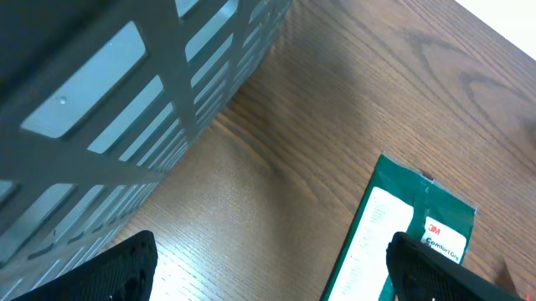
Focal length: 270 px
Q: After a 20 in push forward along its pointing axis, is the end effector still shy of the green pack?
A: nope
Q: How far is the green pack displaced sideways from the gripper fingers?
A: Approximately 6.1 in to the right.
